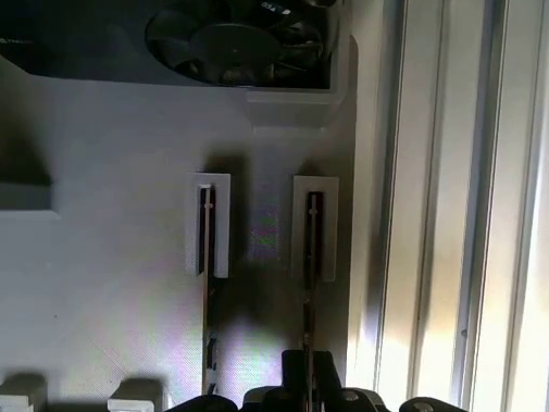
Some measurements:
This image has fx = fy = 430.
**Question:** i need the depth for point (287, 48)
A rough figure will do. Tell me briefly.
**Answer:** The camera is 12 centimeters from point (287, 48).

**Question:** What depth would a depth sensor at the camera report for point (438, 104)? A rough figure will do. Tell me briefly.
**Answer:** 17 centimeters or so.

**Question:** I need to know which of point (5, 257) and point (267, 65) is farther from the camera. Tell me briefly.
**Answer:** Probably point (5, 257).

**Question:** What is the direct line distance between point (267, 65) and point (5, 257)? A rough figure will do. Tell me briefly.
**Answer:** I get 12 centimeters.

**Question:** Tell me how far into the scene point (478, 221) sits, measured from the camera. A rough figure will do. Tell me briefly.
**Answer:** Close to 17 centimeters.

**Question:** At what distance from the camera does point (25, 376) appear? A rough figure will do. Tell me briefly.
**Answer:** 17 centimeters, roughly.

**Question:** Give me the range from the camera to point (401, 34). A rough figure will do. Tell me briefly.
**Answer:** 17 centimeters.

